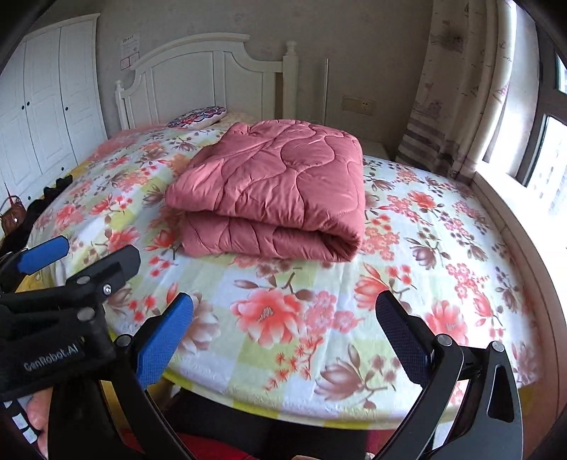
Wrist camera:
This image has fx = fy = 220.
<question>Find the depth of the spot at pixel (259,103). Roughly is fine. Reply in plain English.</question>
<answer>In this image, the depth of the spot at pixel (259,103) is roughly 1176 mm.</answer>
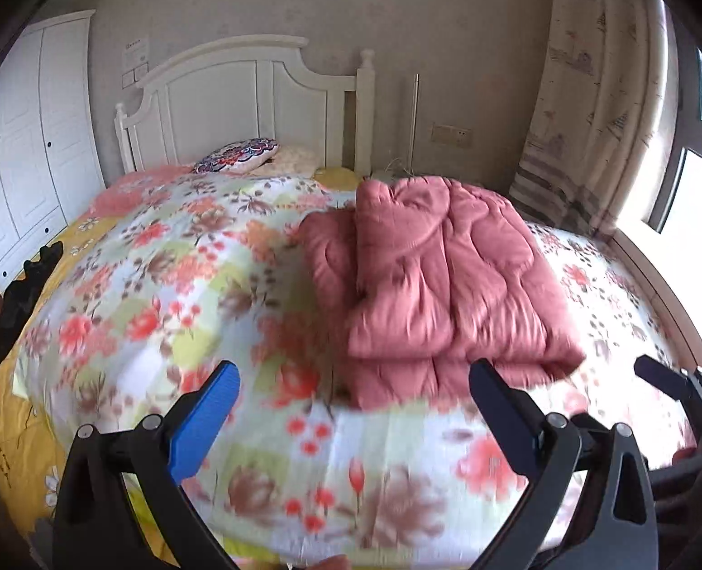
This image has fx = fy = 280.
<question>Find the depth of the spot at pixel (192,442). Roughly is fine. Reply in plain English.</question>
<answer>In this image, the depth of the spot at pixel (192,442) is roughly 70 mm.</answer>
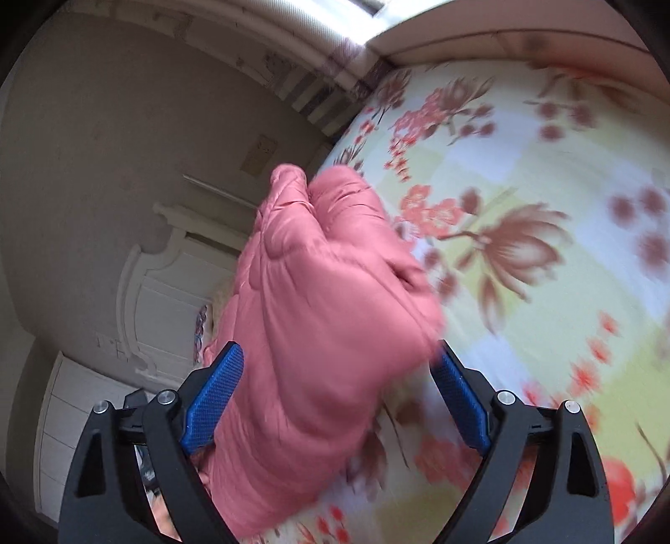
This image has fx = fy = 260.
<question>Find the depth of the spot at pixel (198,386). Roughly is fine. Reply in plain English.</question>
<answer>In this image, the depth of the spot at pixel (198,386) is roughly 78 mm.</answer>
